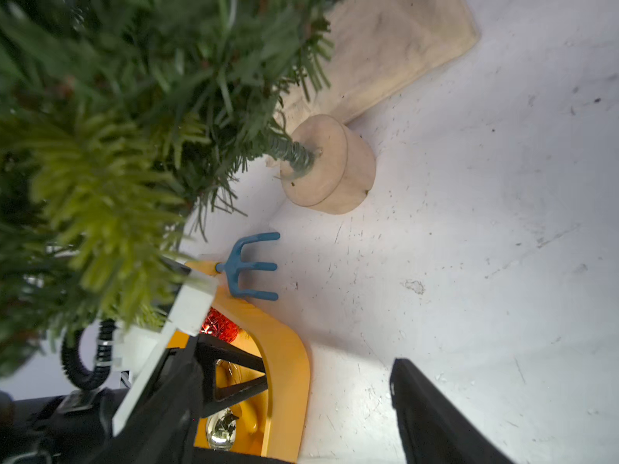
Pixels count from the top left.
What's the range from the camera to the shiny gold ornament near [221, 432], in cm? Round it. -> 30 cm
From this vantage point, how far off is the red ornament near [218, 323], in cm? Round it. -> 32 cm
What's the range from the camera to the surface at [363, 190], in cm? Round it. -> 24 cm
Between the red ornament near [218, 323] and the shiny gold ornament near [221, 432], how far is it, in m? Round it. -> 0.11 m
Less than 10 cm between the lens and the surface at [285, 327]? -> no
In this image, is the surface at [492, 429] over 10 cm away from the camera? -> yes
